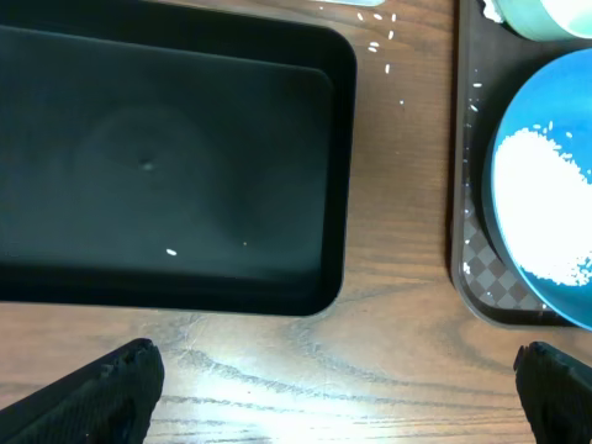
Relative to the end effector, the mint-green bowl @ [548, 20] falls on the right.
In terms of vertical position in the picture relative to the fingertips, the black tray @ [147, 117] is further up.
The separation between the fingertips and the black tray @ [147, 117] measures 24.1 centimetres.
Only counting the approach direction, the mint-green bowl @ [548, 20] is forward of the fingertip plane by 23.4 centimetres.
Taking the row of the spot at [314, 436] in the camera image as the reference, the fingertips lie above it.
